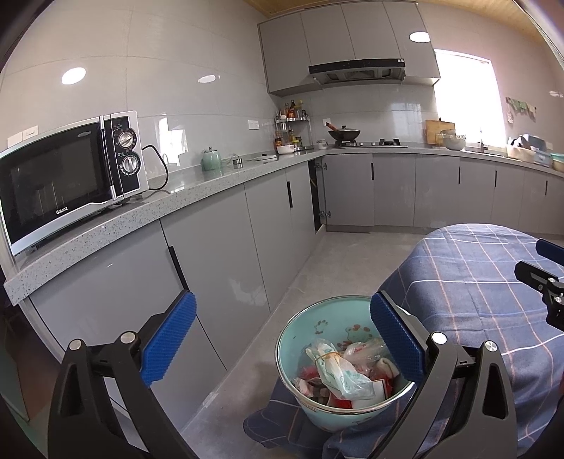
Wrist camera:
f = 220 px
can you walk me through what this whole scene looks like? it's a kitchen with glossy grey cabinets and a long speckled counter, with a microwave at the near left and a range hood over the cooking area at the back. a tub holding plastic bags and other bits sits on the floor next to a table with a blue checked cloth. black gripper fingers with blue pads stick into the view from the edges.
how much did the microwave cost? can't tell from a photo
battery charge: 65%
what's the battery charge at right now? 65%
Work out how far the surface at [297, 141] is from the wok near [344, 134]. approximately 0.61 m
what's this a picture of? a kitchen with grey cabinets, seen from a robot gripper's camera, with a tub of stuff on the floor beside a cloth-covered table.
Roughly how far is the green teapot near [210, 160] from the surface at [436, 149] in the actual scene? approximately 1.79 m
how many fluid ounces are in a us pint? there are 16 fluid ounces in a us pint.
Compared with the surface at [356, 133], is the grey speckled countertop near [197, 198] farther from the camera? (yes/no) no
